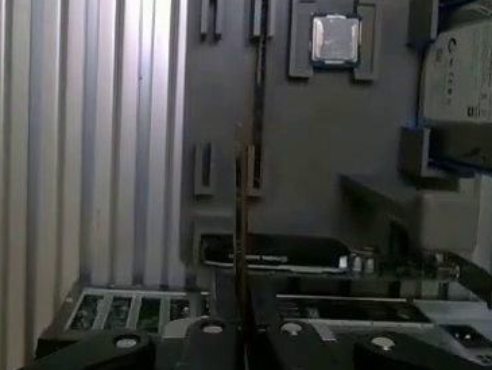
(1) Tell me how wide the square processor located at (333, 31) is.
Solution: about 34 millimetres
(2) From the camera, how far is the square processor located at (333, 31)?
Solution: about 371 millimetres
